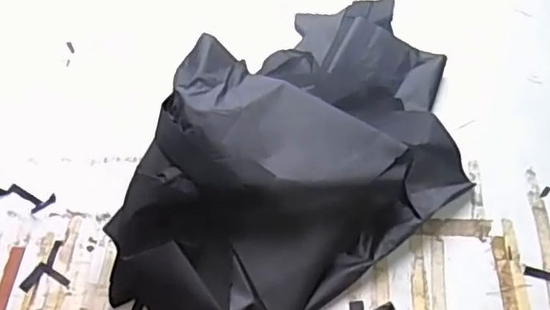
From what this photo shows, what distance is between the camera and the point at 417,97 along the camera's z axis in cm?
51.2

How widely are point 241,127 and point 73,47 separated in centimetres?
24.6

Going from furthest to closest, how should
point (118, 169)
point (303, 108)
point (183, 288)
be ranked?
point (118, 169) → point (303, 108) → point (183, 288)

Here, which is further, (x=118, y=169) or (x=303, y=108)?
(x=118, y=169)

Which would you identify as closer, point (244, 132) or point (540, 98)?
point (244, 132)

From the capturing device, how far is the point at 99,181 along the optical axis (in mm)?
508

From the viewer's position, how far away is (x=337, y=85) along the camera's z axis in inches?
19.59

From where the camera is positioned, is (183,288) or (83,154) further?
(83,154)

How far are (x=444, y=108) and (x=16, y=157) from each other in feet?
1.21

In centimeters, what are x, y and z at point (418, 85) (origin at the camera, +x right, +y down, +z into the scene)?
(12.3, -6.0, 51.8)

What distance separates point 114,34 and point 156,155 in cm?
20.5

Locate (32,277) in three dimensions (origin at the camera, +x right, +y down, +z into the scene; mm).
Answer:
(-181, 92, 463)

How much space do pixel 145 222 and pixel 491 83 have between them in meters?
0.32

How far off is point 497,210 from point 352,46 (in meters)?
0.18

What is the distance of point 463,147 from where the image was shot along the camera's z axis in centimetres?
49.5

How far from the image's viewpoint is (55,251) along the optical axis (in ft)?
1.56

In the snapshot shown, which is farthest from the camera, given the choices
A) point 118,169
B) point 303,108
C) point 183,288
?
point 118,169

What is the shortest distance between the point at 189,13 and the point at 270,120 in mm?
217

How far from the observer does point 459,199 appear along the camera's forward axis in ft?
1.54

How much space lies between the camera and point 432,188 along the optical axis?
461 millimetres

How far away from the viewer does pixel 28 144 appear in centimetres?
53.7

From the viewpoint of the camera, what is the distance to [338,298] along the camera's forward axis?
43.3 cm

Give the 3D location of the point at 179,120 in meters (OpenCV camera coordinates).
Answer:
(-0.069, -0.025, 0.442)
